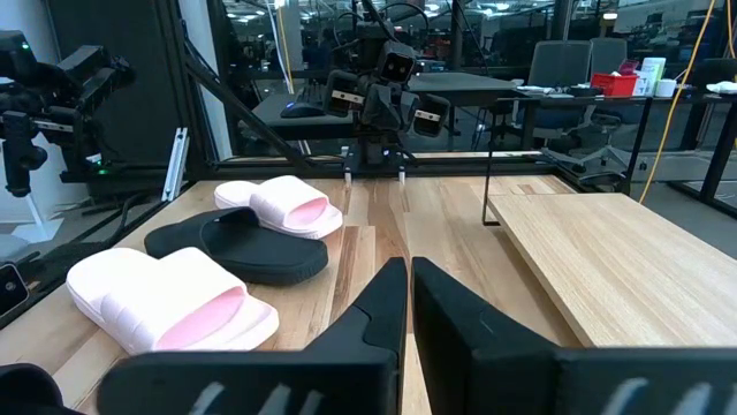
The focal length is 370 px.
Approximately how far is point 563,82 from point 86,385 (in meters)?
3.609

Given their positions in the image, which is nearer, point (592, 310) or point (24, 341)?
point (592, 310)

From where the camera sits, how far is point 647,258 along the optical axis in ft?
1.229

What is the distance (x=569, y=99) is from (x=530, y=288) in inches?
82.99

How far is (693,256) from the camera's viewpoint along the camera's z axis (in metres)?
0.378

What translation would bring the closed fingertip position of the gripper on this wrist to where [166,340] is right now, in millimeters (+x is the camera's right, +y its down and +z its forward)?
(-179, 88, 188)

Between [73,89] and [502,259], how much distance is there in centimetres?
85.2

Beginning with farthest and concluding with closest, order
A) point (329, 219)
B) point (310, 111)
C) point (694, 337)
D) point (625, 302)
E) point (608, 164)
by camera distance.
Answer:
point (608, 164), point (310, 111), point (329, 219), point (625, 302), point (694, 337)

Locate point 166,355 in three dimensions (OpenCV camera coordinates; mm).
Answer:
(-20, 14, 35)

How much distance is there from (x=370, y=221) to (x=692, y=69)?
10.378ft

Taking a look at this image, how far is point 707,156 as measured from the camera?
3405mm

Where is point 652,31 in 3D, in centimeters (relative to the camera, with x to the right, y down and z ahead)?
(257.1, -164.2, 343.6)

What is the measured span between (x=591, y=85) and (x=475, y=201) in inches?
91.00

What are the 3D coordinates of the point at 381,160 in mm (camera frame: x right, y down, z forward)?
(12, -97, 769)

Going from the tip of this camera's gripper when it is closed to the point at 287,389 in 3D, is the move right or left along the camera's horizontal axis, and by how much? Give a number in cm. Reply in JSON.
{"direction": "left", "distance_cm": 1.9}

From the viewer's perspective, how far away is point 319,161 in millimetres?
810

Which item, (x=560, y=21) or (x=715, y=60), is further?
(x=560, y=21)

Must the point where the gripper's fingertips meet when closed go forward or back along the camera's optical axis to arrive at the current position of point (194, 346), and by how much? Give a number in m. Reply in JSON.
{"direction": "forward", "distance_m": 0.198}

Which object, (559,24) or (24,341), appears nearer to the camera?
(24,341)

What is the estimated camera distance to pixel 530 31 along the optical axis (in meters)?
3.583

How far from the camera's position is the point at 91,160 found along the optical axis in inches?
30.44

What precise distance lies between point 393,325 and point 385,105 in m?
0.496

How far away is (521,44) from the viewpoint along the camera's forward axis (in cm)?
361.4

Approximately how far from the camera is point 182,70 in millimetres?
681

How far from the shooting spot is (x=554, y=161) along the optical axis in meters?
0.782

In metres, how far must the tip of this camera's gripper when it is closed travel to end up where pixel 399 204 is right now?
0.527

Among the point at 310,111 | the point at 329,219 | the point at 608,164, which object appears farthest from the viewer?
the point at 608,164
